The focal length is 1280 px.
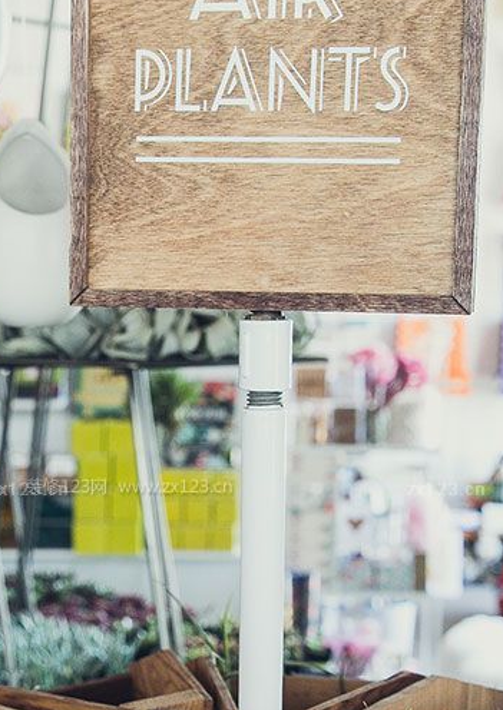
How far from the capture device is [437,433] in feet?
12.9

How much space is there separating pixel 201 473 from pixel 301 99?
3.03 m

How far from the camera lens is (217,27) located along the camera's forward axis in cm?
98

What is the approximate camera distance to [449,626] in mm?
4491

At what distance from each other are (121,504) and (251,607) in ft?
9.64

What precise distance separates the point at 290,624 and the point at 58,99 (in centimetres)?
243

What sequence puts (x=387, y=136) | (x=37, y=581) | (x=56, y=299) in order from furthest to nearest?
(x=37, y=581), (x=56, y=299), (x=387, y=136)

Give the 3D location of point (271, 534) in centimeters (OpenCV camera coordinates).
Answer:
(2, 15, 104)

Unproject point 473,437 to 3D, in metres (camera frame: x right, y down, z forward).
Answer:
(0.81, 0.31, 4.76)

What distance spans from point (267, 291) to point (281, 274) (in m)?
0.02

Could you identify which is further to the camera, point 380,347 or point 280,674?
point 380,347

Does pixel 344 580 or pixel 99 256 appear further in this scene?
pixel 344 580

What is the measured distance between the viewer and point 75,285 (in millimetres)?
991

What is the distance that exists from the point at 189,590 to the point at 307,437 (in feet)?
2.25

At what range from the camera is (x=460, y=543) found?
4387 mm

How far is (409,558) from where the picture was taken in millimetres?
3990

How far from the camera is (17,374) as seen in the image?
3.80 metres

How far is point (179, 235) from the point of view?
98cm

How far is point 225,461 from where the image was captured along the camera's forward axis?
406 centimetres

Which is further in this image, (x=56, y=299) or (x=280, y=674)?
(x=56, y=299)

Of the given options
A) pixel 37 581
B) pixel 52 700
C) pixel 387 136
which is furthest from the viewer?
pixel 37 581

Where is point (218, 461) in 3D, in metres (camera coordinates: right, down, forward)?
(-0.10, 0.34, 4.05)

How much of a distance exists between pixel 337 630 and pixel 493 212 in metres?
1.68
